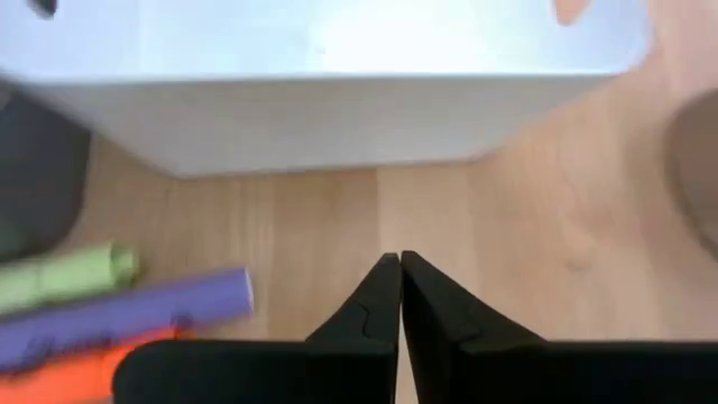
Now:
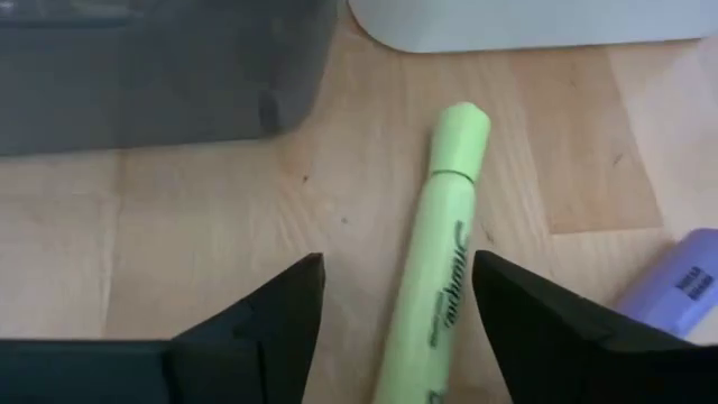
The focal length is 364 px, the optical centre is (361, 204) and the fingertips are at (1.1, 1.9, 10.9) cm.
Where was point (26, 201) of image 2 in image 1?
out of view
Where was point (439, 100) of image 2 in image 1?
[194, 222]
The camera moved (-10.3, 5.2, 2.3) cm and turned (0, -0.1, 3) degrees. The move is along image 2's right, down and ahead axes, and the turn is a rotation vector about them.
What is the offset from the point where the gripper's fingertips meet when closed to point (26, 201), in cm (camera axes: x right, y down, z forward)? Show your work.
Match in image 1: out of view, so can't triangulate
Depth ≈ 10.6 cm
Right of the camera = (x − centre x) × depth / focal length = (26 − 361) × 10.6 / 364 = -9.8 cm
Down from the camera = (y − centre y) × depth / focal length = (201 − 204) × 10.6 / 364 = -0.1 cm
From the fingertips = (right, down, depth) − fingertips = (-9.8, -0.1, 10.6) − (1.1, 1.9, 10.9) = (-10.9, -2.0, -0.3) cm
Would closing now pinch that exact spot? no
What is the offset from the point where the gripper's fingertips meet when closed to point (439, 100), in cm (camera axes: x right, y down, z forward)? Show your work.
Match in image 1: (194, 222)
Lens distortion: small
Without the rotation = (194, 222) rotated by (0, 0.1, -3) degrees = (196, 231)
Shift in x = 196 − 439 = -243 px
Pixels from centre = 196 − 361 = -165 px
Depth = (focal length × move right − pixels from centre × move ahead) / shift = (364 × (-10.3) − (-165) × 2.3) / (-243) = (-3749.2 − (-379.5)) / (-243) = -3369.7 / (-243) = 13.9 cm
Right of the camera = (x − centre x) × depth / focal length = (439 − 361) × 13.9 / 364 = 3.0 cm
Down from the camera = (y − centre y) × depth / focal length = (100 − 204) × 13.9 / 364 = -4.0 cm
From the fingertips = (right, down, depth) − fingertips = (3.0, -4.0, 13.9) − (1.1, 1.9, 10.9) = (1.9, -5.9, 3.0) cm
Would closing now pinch that exact spot? no
